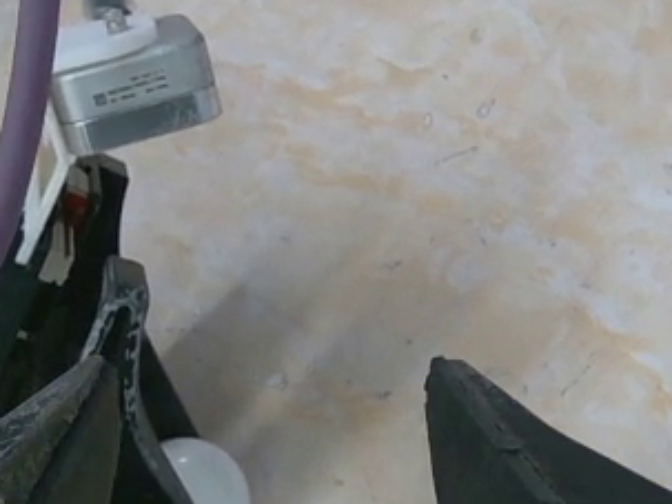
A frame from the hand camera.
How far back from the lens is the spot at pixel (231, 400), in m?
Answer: 0.351 metres
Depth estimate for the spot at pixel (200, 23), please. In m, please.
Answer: 0.430 metres
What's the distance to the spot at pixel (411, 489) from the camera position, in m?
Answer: 0.323 metres
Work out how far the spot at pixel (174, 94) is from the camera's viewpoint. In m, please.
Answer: 0.221 metres
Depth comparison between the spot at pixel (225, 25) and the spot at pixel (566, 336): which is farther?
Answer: the spot at pixel (225, 25)
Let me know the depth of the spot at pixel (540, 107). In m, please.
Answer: 0.372 metres
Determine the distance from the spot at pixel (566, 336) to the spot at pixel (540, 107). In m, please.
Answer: 0.101 metres
